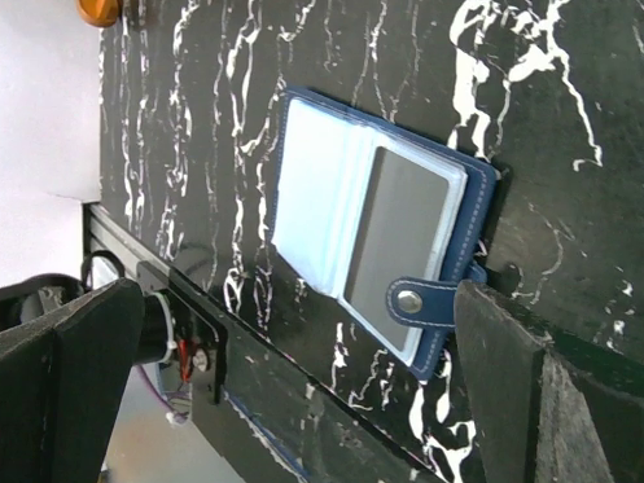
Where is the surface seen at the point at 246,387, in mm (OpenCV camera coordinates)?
(-57, 111, 431)

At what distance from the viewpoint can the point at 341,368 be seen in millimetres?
325

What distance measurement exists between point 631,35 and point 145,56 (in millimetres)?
470

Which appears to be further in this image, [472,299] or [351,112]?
[351,112]

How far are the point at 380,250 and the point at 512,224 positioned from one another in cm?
7.0

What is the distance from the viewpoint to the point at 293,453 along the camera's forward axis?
381mm

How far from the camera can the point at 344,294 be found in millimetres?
300

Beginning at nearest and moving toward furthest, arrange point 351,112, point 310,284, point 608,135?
point 608,135
point 351,112
point 310,284

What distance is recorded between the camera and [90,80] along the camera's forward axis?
27.52 inches

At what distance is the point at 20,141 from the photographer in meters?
0.683

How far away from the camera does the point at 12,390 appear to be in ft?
0.287

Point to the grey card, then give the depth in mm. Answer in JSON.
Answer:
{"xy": [402, 233], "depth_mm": 259}

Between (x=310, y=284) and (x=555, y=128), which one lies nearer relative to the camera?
(x=555, y=128)

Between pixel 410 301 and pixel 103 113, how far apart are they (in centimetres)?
57.6

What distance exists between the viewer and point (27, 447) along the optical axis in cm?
9.2

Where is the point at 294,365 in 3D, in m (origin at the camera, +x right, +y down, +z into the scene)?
(-0.018, 0.081, 0.371)

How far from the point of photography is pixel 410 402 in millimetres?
280

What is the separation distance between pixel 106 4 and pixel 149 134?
14.9cm

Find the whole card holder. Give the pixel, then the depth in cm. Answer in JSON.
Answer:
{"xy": [319, 188], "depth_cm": 31.1}
